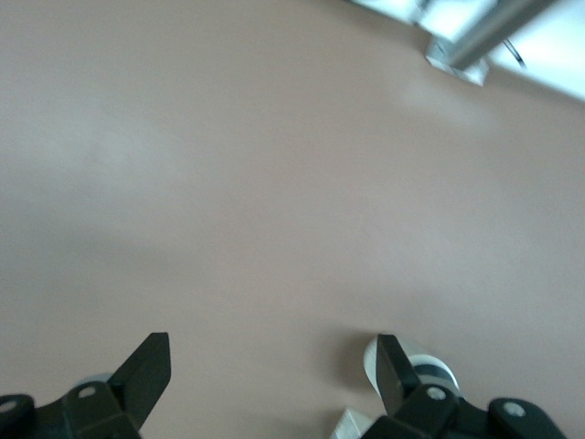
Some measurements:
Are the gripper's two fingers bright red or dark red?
Black
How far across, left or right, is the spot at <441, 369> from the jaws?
Right by 174 millimeters.
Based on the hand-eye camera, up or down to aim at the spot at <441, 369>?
Down.
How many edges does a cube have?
Twelve edges
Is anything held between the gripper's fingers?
No, nothing between them
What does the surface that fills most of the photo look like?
It is a plain, smooth, pale beige surface.
